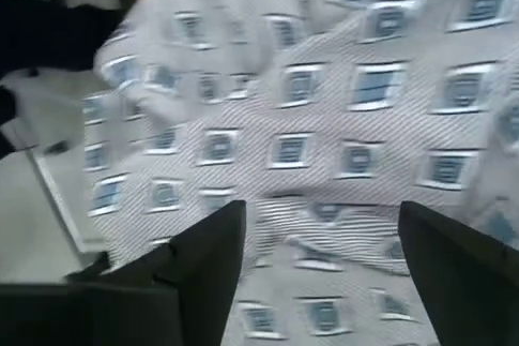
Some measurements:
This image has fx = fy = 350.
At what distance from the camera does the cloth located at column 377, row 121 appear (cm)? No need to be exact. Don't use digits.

Twelve centimetres.

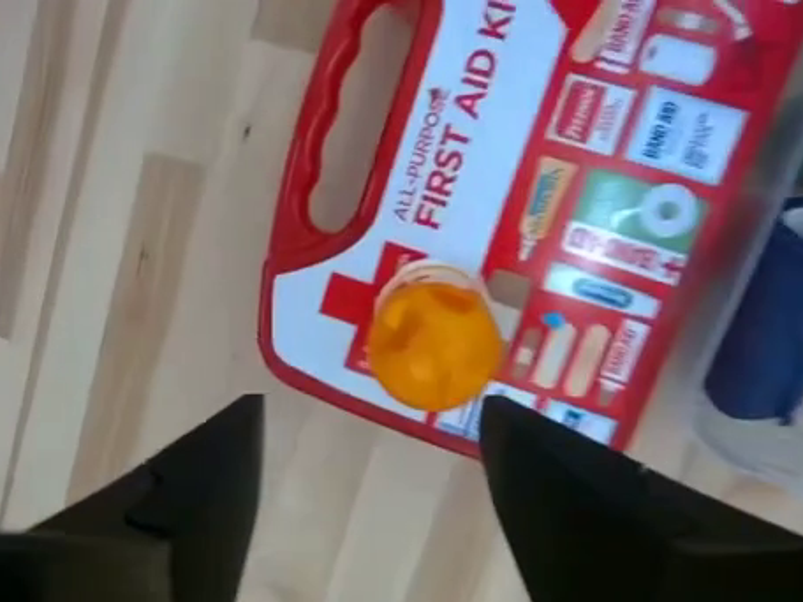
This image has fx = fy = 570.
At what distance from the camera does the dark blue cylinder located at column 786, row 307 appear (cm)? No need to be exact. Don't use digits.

Twenty-two centimetres.

